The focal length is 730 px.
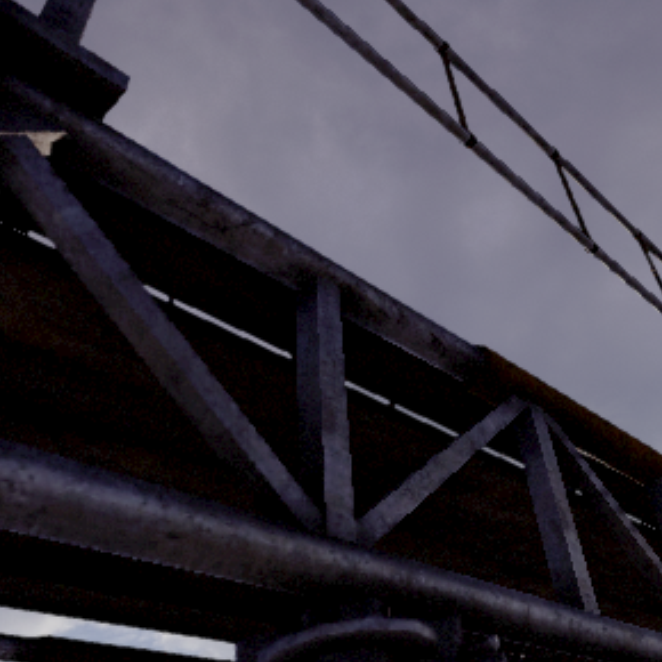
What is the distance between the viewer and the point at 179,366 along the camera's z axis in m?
0.77

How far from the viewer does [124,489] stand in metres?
0.64

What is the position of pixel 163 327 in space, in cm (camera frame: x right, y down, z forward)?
(-16, -1, 79)

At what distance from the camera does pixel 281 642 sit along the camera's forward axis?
73cm

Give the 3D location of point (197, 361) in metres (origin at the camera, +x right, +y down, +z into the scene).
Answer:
(-0.13, 0.03, 0.79)

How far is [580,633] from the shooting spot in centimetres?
99

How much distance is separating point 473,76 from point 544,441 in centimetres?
148

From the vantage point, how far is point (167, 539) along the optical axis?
0.66 metres

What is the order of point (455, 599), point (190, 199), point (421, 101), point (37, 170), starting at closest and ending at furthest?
point (37, 170)
point (455, 599)
point (190, 199)
point (421, 101)

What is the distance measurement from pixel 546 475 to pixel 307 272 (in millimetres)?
526

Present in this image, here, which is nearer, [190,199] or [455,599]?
[455,599]

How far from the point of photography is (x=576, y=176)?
2616 mm

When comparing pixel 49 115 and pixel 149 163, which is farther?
pixel 149 163

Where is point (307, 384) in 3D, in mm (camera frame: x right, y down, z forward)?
(-21, 64, 924)

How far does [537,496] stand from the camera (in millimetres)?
1175

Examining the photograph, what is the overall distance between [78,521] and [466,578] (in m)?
0.47

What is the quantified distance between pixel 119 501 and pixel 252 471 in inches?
6.5

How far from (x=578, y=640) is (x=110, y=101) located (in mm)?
911

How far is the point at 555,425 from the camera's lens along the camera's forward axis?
4.28 ft

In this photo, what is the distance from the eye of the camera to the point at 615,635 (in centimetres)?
104

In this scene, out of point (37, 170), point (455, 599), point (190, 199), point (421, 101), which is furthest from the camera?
point (421, 101)

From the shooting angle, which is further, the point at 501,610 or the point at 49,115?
the point at 501,610
